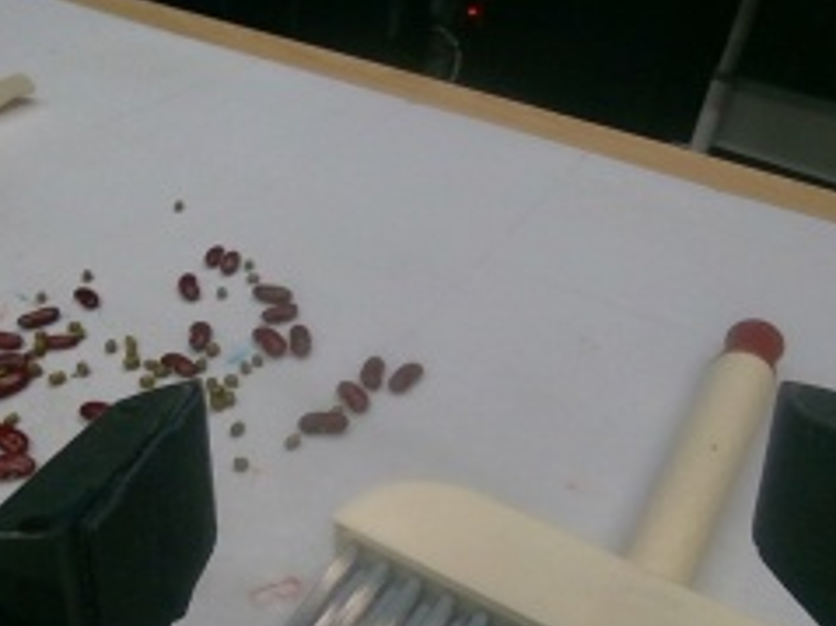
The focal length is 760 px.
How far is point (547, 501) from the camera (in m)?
0.243
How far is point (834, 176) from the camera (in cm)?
152.2
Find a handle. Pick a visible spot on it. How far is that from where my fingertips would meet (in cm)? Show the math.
Where the fingertips would meet: pixel (485, 449), depth ≈ 11.2 cm
Handle: pixel (739, 386), depth ≈ 28.2 cm
Forward = object depth - fingertip depth = 28.2 - 11.2 = 17.0 cm
Right of the fingertips ≈ 10.8 cm
Down from the fingertips ≈ -1.3 cm
Distance = √(forward² + right² + down²) = √(17.0² + 10.8² + (-1.3)²) = 20.2 cm
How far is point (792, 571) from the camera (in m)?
0.089
